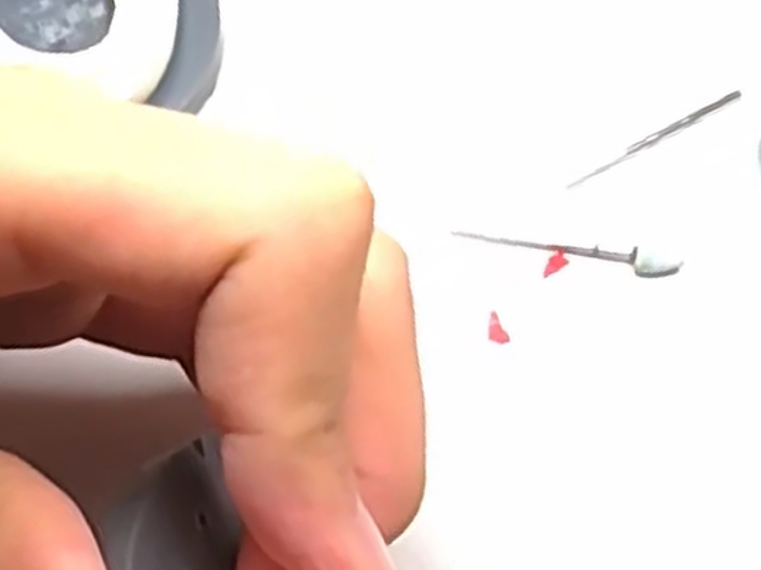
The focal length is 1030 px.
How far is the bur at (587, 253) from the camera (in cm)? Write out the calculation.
Endpoints: (465, 230), (676, 275)
Actual size ≈ 4.4 cm
Size in pixels = √((676 - 465)² + (275 - 230)²) = 216 px
Distance from the camera = focal length · actual size / size in pixels = 1030 · 4.4 / 216 = 21.0 cm
